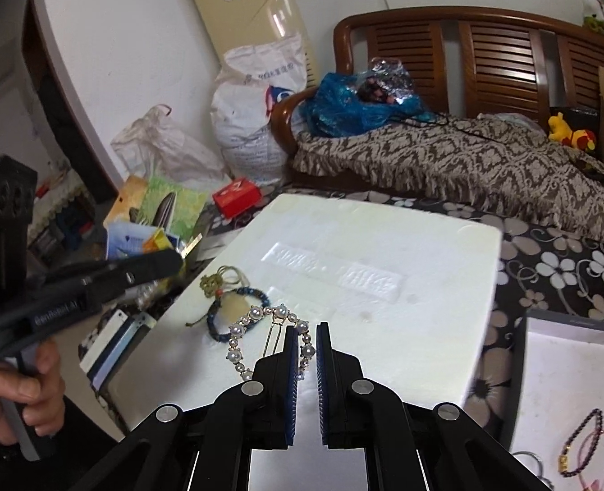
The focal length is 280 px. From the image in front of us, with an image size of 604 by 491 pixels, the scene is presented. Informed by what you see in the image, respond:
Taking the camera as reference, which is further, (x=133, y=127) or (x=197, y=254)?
(x=133, y=127)

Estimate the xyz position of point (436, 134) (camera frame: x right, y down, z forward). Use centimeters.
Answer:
(48.3, -41.5, 87.0)

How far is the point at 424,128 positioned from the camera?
3.093 feet

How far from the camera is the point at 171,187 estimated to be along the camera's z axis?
18.29 inches

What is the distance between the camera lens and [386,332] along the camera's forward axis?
0.617 feet

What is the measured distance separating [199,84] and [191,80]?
0.159ft

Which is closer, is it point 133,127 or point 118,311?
point 118,311

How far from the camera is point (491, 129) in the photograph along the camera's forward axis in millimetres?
822

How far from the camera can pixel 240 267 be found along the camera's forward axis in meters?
0.295

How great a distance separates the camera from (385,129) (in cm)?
100.9

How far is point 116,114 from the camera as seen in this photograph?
0.949 meters

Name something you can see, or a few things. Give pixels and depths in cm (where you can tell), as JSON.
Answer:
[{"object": "foam board", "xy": [377, 239], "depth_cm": 26.4}, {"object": "dark bead bracelet", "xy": [579, 438]}, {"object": "heart-shaped pearl hair clip", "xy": [257, 315]}, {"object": "floral cloth", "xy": [579, 266]}, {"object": "pink cord bracelet", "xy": [602, 469]}]

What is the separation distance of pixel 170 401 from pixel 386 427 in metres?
0.207

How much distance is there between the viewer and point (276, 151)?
3.506ft

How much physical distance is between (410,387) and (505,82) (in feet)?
4.101

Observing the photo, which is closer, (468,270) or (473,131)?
(468,270)

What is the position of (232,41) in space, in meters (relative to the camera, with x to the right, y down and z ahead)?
(-0.350, -1.031, 1.088)

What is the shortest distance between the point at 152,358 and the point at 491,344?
1.157 ft
